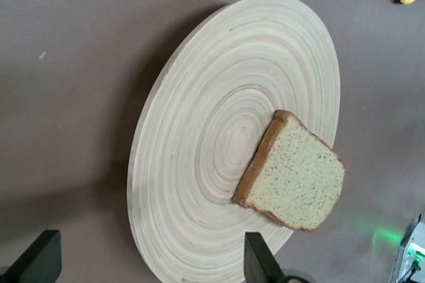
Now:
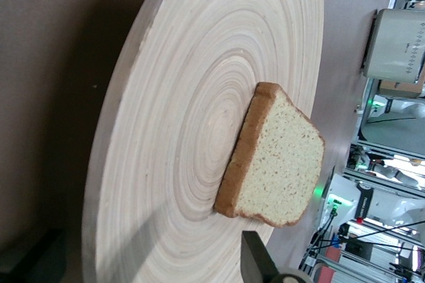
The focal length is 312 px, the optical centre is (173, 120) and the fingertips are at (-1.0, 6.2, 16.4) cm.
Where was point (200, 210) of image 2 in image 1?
[219, 197]
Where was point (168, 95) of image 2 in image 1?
[189, 109]
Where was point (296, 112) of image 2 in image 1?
[310, 136]
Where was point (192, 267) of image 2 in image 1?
[208, 236]
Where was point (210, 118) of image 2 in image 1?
[228, 130]
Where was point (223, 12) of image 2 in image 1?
[233, 61]
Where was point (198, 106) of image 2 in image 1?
[216, 120]
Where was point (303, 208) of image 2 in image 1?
[320, 220]
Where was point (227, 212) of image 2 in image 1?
[240, 202]
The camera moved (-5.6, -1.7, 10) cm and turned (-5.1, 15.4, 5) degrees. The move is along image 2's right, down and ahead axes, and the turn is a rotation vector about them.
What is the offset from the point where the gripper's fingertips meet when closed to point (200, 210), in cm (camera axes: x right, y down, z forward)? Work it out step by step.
In image 1: (219, 197)
Lens distortion: small
With the camera's turn undone = (219, 197) rotated by (5.1, -15.4, -5) degrees = (140, 167)
Disparity in x = 140 − 200 = -60 px
Pixels from centre = 140 − 173 = -33 px
Depth = (focal length × move right − pixels from centre × move ahead) / disparity = (312 × (-5.6) − (-33) × 10) / (-60) = (-1747.2 − (-330)) / (-60) = -1417.2 / (-60) = 23.6 cm
Right of the camera = (x − centre x) × depth / focal length = (200 − 173) × 23.6 / 312 = 2.0 cm
Down from the camera = (y − centre y) × depth / focal length = (210 − 120) × 23.6 / 312 = 6.8 cm
Offset = (right, down, depth) − fingertips = (2.0, 6.8, 23.6) − (-1.0, 6.2, 16.4) = (3.0, 0.6, 7.2) cm
Between the fingers? no
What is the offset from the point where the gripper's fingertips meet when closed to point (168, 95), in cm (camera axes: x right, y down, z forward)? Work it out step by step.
In image 1: (189, 109)
Lens distortion: small
With the camera's turn undone = (189, 109) rotated by (5.1, -15.4, -5) degrees = (102, 83)
Disparity in x = 102 − 168 = -66 px
Pixels from centre = 102 − 173 = -71 px
Depth = (focal length × move right − pixels from centre × move ahead) / disparity = (312 × (-5.6) − (-71) × 10) / (-66) = (-1747.2 − (-710)) / (-66) = -1037.2 / (-66) = 15.7 cm
Right of the camera = (x − centre x) × depth / focal length = (168 − 173) × 15.7 / 312 = -0.3 cm
Down from the camera = (y − centre y) × depth / focal length = (95 − 120) × 15.7 / 312 = -1.3 cm
Offset = (right, down, depth) − fingertips = (-0.3, -1.3, 15.7) − (-1.0, 6.2, 16.4) = (0.7, -7.5, -0.7) cm
Between the fingers? no
